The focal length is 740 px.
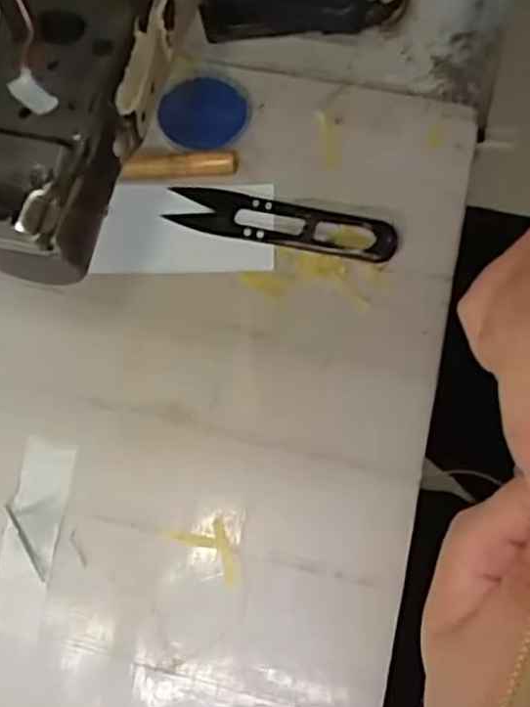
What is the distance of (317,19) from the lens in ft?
1.30

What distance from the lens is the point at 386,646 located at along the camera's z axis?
32.6 cm

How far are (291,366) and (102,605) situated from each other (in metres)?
0.14

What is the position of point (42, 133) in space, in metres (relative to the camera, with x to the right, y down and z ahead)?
(-0.070, -0.069, 0.231)

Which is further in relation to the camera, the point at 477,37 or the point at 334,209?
the point at 477,37

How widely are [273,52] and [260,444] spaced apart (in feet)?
0.73

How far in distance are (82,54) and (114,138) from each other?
27mm

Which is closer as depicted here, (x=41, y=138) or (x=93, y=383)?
(x=41, y=138)

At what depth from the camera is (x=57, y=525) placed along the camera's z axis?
1.104 ft

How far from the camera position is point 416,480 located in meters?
0.34

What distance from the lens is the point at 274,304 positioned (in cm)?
37.1

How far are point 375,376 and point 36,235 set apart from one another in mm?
191

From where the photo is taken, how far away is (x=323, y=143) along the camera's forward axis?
397mm

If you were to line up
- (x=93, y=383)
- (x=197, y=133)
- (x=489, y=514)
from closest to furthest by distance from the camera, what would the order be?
(x=489, y=514) < (x=93, y=383) < (x=197, y=133)

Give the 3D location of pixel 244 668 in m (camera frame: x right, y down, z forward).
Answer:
(-0.009, 0.139, 0.323)

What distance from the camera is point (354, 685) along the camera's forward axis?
12.60 inches

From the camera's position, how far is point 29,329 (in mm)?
363

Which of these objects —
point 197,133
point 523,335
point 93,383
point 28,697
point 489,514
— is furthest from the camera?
point 197,133

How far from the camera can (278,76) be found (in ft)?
1.34

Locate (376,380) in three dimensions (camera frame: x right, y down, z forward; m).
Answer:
(0.055, 0.014, 0.363)

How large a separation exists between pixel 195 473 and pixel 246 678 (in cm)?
9.3

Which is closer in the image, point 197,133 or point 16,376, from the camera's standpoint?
point 16,376
